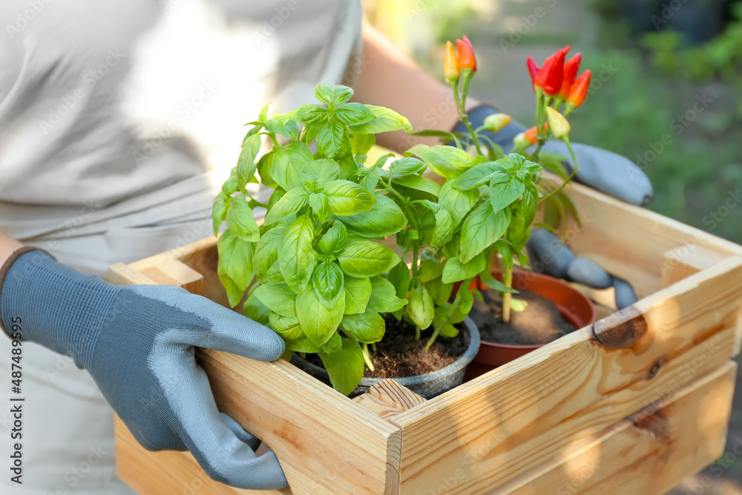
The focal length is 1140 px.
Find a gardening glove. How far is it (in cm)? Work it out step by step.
Pixel: (587, 156)
Opposite edges: (468, 115), (654, 194)
Span in pixels = √((654 − 468)² + (194 − 115)²) = 202 px
Real span ≈ 17.6 cm
Distance = focal length × real span ÷ span in pixels = 1140 × 17.6 ÷ 202 = 99.3 cm
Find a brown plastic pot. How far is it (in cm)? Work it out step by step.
Pixel: (545, 289)
Opposite edges: (464, 377), (572, 286)
Span in pixels = √((572 − 464)² + (377 − 286)²) = 141 px
Real span ≈ 11.7 cm
Distance = focal length × real span ÷ span in pixels = 1140 × 11.7 ÷ 141 = 94.6 cm
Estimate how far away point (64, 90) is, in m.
0.88
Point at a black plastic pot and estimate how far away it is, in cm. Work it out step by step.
Pixel: (418, 381)
Opposite edges: (292, 364), (473, 358)
Span in pixels = √((473 − 292)² + (364 − 358)²) = 181 px
Real span ≈ 12.7 cm
Distance = focal length × real span ÷ span in pixels = 1140 × 12.7 ÷ 181 = 80.0 cm
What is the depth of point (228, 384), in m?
0.79
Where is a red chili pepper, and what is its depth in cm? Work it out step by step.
Pixel: (552, 73)
Opposite edges: (544, 92), (568, 45)
Span in pixels = √((568 − 544)² + (92 − 45)²) = 53 px
Real span ≈ 3.9 cm
Distance = focal length × real span ÷ span in pixels = 1140 × 3.9 ÷ 53 = 83.9 cm
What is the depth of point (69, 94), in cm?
88.3
